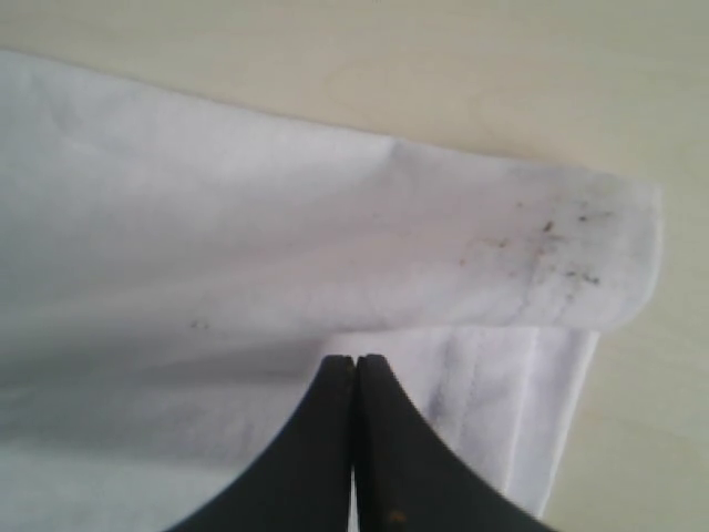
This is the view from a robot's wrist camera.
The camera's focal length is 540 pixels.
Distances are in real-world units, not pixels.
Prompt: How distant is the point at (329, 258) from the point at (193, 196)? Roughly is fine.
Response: 4 cm

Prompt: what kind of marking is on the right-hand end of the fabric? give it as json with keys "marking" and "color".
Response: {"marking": "scattered specks and smudges", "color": "dark brown"}

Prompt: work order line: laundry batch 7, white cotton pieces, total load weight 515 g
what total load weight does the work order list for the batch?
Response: the work order lists a total load weight of 515 g.

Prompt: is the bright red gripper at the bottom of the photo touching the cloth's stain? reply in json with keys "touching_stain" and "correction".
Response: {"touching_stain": false, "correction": "the gripper is black, not bright red"}

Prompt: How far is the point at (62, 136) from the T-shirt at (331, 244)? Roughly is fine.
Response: 8 cm

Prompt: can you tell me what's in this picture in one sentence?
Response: a piece of white fabric with some dark specks on it lies folded over on a pale, wood-like surface, with the dark tip of a gripper poking in from the bottom.

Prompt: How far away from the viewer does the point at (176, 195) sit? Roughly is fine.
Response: 15 cm

